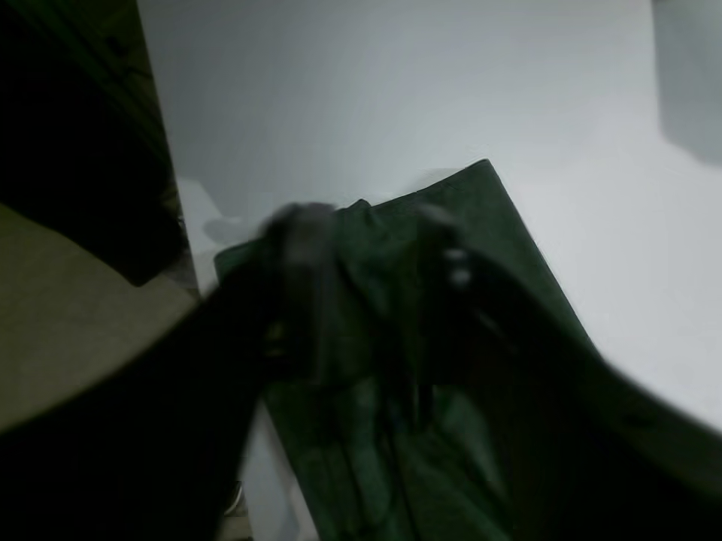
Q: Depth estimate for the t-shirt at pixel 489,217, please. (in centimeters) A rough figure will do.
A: Around 29 centimeters.
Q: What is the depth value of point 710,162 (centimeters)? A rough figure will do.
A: Roughly 28 centimeters from the viewpoint.
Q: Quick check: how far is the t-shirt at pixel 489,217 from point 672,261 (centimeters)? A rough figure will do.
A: The distance is about 12 centimeters.
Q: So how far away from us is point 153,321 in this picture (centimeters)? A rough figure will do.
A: Estimated at 110 centimeters.
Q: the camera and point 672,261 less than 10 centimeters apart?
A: No.
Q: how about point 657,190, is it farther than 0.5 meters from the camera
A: No.
